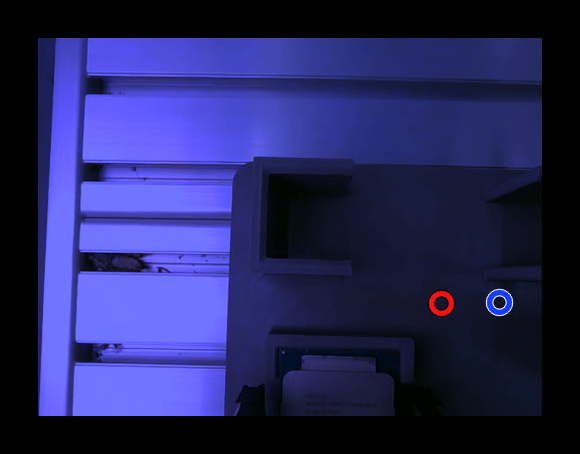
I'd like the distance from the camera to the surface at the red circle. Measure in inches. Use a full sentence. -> The surface at the red circle has a depth from the camera of 6 inches.
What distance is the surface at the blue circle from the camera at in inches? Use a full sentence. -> The camera's distance to the surface at the blue circle comes out to 6 inches.
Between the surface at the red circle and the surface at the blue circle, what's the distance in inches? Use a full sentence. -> The straight-line distance between the surface at the red circle and the surface at the blue circle is 1 inch.
